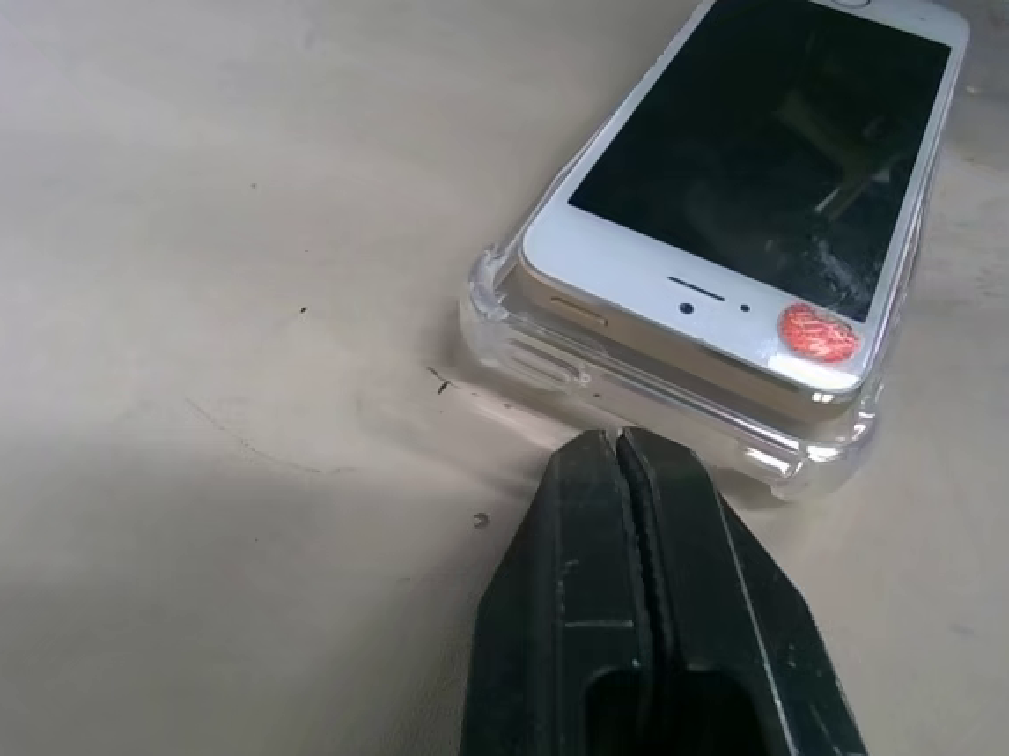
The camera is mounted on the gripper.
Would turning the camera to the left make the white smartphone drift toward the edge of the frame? yes
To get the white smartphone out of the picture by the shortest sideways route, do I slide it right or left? right
